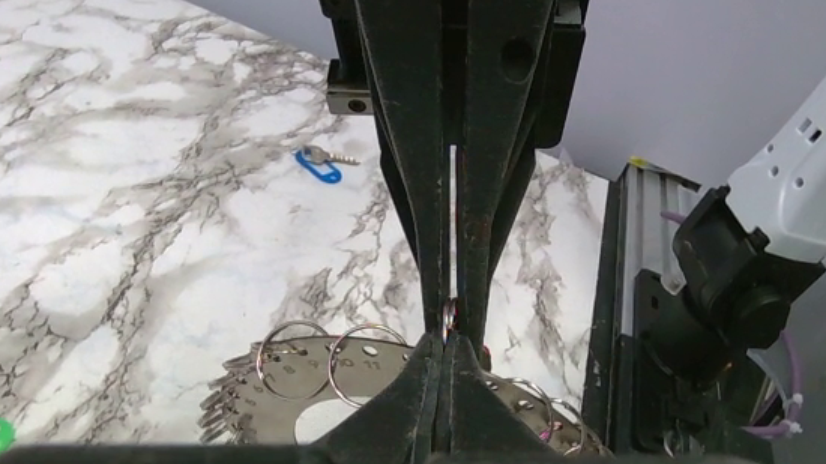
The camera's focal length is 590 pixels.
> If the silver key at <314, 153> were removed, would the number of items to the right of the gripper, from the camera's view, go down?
no
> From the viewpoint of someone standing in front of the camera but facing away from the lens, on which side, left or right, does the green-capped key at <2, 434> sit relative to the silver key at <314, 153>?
left
